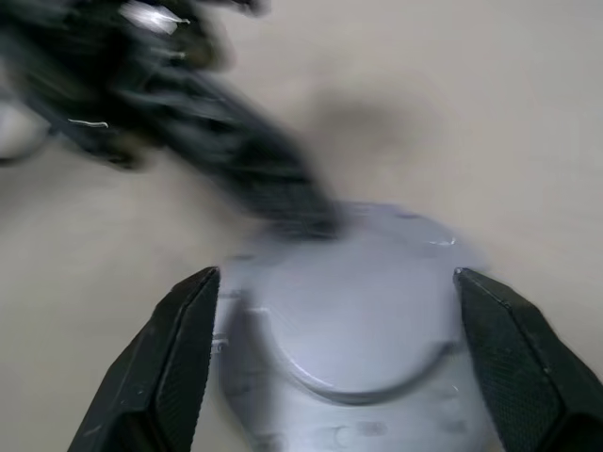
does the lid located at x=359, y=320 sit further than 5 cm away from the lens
Yes.

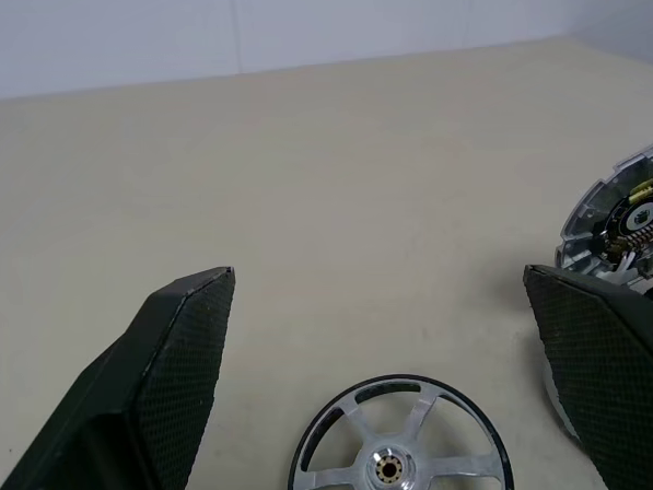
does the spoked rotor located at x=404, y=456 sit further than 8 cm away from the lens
Yes.

